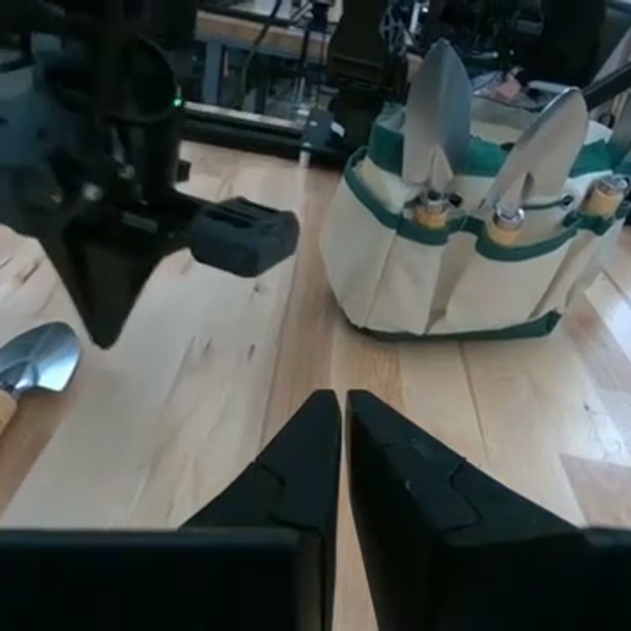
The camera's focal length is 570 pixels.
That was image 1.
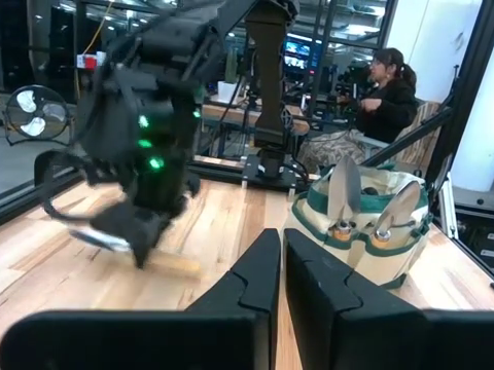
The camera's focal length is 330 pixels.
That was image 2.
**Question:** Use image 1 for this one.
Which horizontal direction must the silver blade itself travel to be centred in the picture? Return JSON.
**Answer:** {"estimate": "right"}

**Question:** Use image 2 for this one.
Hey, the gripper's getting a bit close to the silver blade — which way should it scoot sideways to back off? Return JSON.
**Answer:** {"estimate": "left"}

